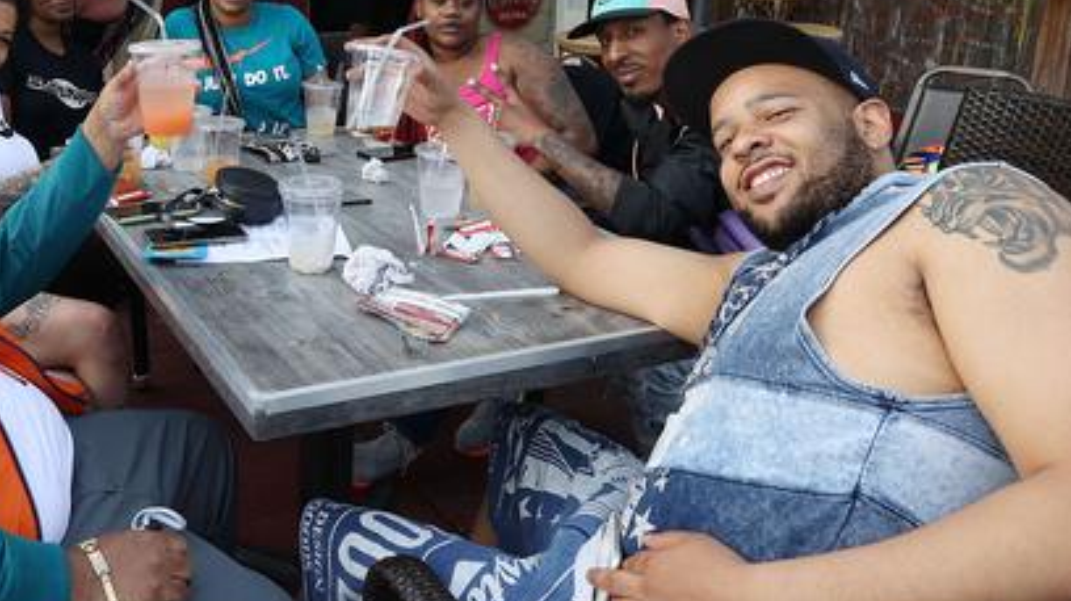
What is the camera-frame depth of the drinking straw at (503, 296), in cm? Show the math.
Edges: (447, 299), (559, 289)
True span across the line of sight ~ 19.9 cm
Span in pixels = sqrt((559 - 447)**2 + (299 - 289)**2) = 112 px
Focal length ~ 1100 px
Distance = focal length * true span / span in pixels = 1100 * 19.9 / 112 = 195.4 cm
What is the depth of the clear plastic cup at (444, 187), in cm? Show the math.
Edges: (440, 141), (442, 224)
True span across the line of sight ~ 17.5 cm
Span in pixels = sqrt((442 - 440)**2 + (224 - 141)**2) = 83 px
Distance = focal length * true span / span in pixels = 1100 * 17.5 / 83 = 231.9 cm
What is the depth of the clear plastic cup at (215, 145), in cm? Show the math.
Edges: (213, 114), (213, 185)
True span across the line of sight ~ 17.6 cm
Span in pixels = 185 - 114 = 71 px
Distance = focal length * true span / span in pixels = 1100 * 17.6 / 71 = 272.7 cm
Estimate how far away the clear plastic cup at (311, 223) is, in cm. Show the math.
Edges: (309, 173), (318, 274)
True span across the line of sight ~ 18.9 cm
Span in pixels = sqrt((318 - 309)**2 + (274 - 173)**2) = 101 px
Distance = focal length * true span / span in pixels = 1100 * 18.9 / 101 = 205.8 cm
